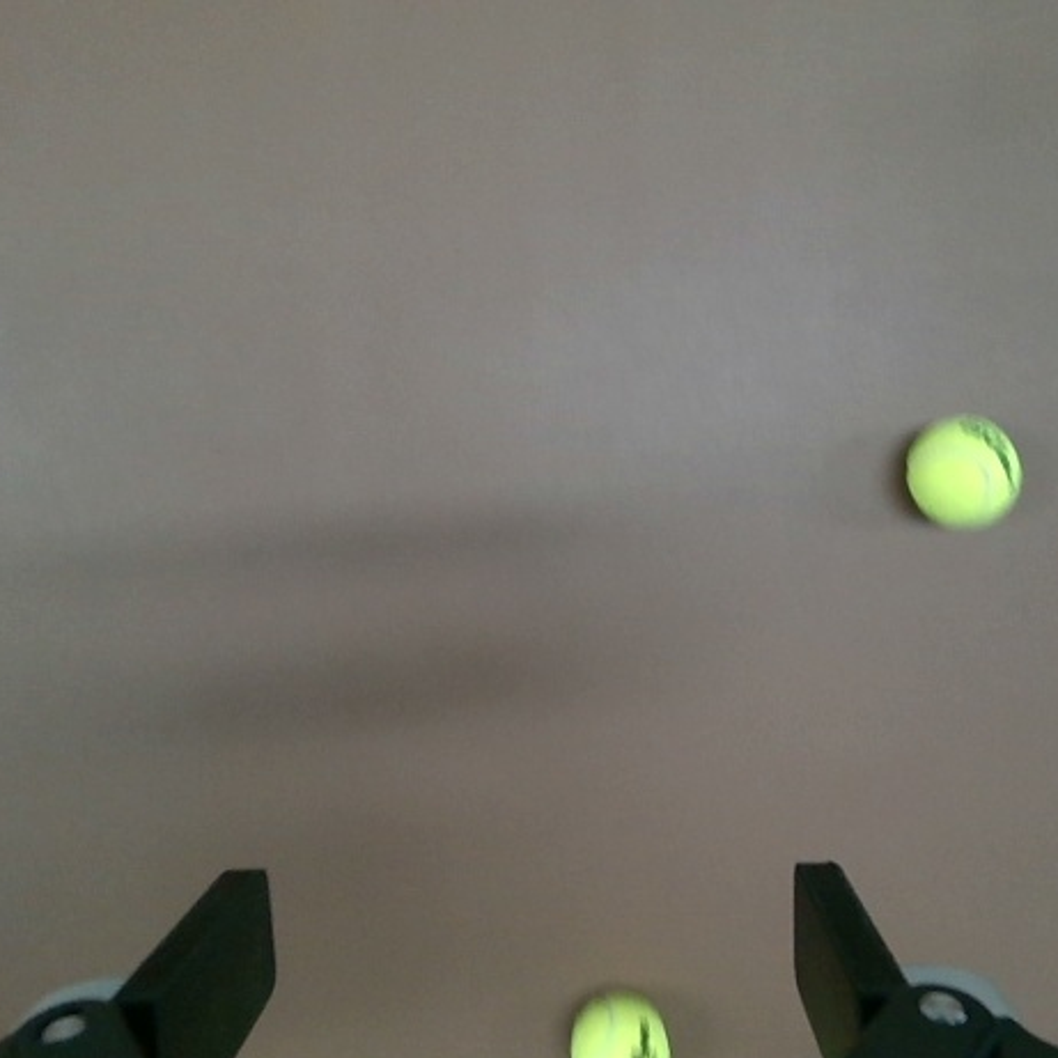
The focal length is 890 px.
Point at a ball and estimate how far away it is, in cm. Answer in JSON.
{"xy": [962, 457], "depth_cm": 54.0}
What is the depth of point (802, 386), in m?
0.58
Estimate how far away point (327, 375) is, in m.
0.58
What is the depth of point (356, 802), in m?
0.62
